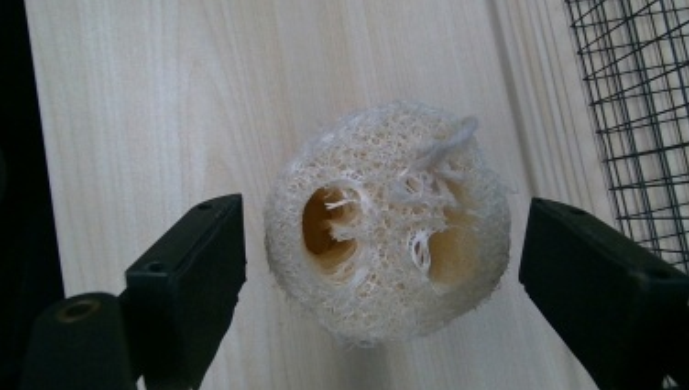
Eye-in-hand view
Query: So which is further, the spot at (x=328, y=26) or the spot at (x=195, y=326)?
Result: spot at (x=328, y=26)
Query: please estimate depth for the spot at (x=426, y=178)
Answer in centimeters. Just the number.
Result: 10.0
Query: The spot at (x=343, y=10) to the spot at (x=671, y=94), how far (centimeters)? Just the number.
Result: 16.3
Query: What depth does the camera see the spot at (x=283, y=281) at (centimeters)? Just the number.
Result: 10.2
Query: how far away is the spot at (x=596, y=357) from the camera in this shot
Answer in centimeters. Just the number.
Result: 7.4
